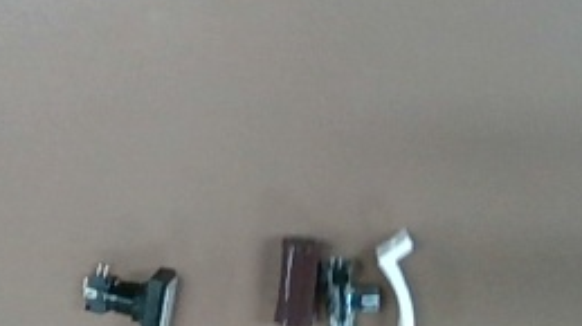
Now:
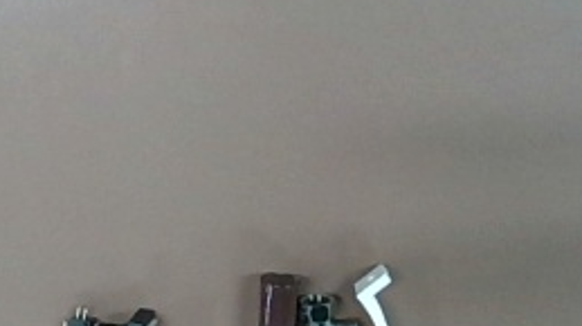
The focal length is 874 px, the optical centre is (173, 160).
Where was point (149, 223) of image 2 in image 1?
[173, 183]
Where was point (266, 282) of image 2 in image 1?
[287, 245]
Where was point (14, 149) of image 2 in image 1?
[41, 104]
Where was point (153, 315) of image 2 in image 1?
[174, 274]
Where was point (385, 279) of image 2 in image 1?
[407, 245]
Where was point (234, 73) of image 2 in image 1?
[263, 34]
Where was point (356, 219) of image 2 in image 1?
[380, 184]
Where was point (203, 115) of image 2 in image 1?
[230, 76]
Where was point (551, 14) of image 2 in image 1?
out of view
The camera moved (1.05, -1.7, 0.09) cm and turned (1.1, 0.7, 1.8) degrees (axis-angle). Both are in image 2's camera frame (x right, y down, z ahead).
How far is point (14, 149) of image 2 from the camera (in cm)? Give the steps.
In image 1: (41, 104)
Lens distortion: small
Without the rotation = (41, 104) rotated by (-1.1, -0.7, -1.8) degrees = (29, 125)
Parallax in y = 125 - 149 = -24 px
Pixels from centre = 125 - 160 = -35 px
Depth = (focal length * move down - pixels from centre * move ahead) / parallax = (874 * (-1.7) - (-35) * 0.09) / (-24) = (-1485.8 - (-3.15)) / (-24) = -1482.65 / (-24) = 61.8 cm
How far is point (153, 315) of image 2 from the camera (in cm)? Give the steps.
In image 1: (174, 274)
Lens distortion: small
Without the rotation = (174, 274) rotated by (-1.1, -0.7, -1.8) degrees = (167, 291)
Parallax in y = 291 - 315 = -24 px
Pixels from centre = 291 - 160 = 131 px
Depth = (focal length * move down - pixels from centre * move ahead) / parallax = (874 * (-1.7) - 131 * 0.09) / (-24) = (-1485.8 - 11.79) / (-24) = -1497.59 / (-24) = 62.4 cm
